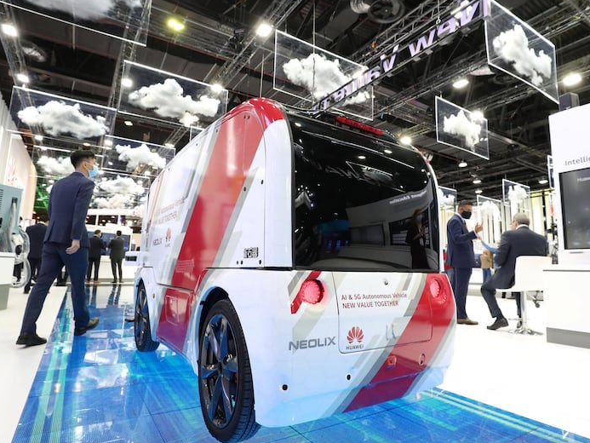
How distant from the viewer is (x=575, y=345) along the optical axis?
370cm

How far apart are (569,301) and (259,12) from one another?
6.50 metres

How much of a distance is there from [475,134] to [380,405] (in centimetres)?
667

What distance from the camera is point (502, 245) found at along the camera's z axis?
183 inches

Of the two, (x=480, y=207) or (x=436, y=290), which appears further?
(x=480, y=207)

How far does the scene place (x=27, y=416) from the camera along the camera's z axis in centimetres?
180

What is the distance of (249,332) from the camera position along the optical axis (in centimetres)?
144

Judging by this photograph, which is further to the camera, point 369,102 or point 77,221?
point 369,102

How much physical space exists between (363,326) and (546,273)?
3354mm

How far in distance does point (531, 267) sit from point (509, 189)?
30.9 ft

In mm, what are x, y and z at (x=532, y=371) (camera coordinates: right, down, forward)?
(1815, 1151, 2831)

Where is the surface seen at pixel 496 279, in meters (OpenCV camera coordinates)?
(2.45, 0.71, 4.49)

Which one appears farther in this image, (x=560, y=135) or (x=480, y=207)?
(x=480, y=207)

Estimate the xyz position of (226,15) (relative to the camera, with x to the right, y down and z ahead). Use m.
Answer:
(-1.26, -3.73, 6.56)

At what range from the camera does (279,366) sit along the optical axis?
4.37ft

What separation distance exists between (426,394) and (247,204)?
5.60 ft

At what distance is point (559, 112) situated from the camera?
4.27 m

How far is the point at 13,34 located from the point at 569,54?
11.0m

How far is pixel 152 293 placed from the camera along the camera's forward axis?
9.19 feet

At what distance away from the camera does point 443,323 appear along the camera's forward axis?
185 cm

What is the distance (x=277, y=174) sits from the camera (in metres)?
1.51

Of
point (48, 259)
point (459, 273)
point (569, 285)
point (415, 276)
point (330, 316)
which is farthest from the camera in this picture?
point (459, 273)

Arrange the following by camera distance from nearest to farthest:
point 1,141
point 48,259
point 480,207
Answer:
point 48,259
point 1,141
point 480,207
